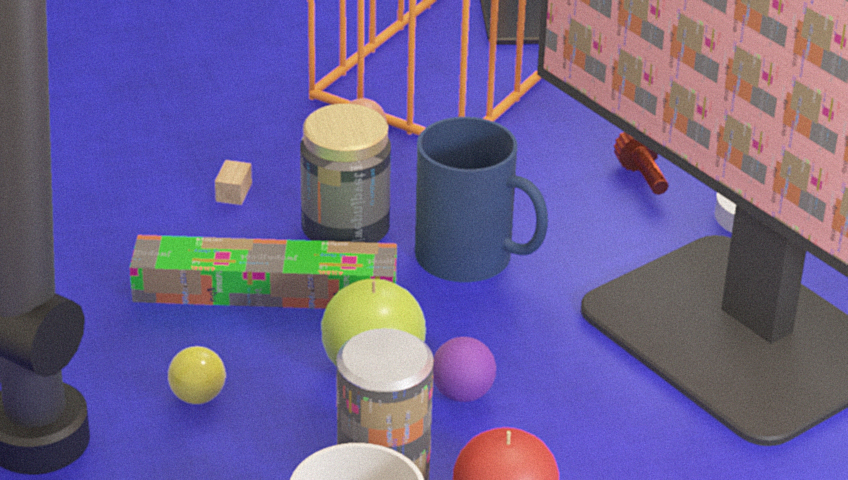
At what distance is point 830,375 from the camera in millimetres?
1535

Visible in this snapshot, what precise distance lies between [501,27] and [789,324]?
52.2 centimetres

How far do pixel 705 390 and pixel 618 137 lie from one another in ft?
1.063

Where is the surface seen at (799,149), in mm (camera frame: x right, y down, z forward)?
(271, -65, 1444)

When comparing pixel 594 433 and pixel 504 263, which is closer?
pixel 594 433

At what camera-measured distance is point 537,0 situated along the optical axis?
2.003 metres

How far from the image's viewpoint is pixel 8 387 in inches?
55.58

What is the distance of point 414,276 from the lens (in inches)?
64.62

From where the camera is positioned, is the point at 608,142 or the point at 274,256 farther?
the point at 608,142

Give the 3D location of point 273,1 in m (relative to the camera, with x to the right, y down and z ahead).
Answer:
(-0.151, -0.239, 2.006)

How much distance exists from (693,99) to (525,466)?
0.332 meters

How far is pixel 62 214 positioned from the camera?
170.1cm

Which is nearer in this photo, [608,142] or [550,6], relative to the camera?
[550,6]

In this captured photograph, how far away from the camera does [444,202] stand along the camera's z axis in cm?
159.4

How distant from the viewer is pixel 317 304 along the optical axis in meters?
1.600

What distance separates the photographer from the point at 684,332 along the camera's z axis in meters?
1.573

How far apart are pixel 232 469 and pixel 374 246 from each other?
0.250m
